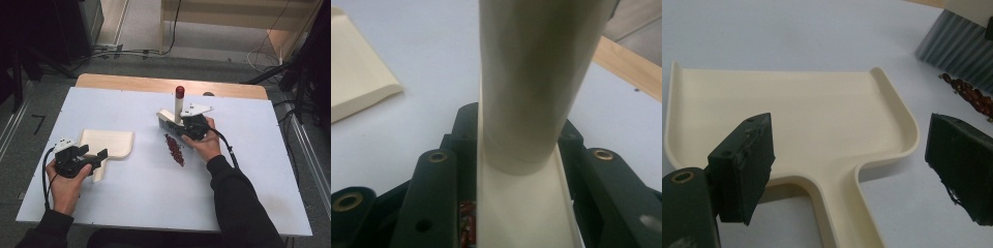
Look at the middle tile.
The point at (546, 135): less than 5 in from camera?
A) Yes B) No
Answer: A)
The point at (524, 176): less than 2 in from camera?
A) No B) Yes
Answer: A)
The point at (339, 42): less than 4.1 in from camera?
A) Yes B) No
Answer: B)
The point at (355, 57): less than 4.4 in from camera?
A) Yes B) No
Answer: B)
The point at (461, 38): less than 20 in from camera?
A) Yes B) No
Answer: A)
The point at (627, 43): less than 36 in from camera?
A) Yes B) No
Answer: B)
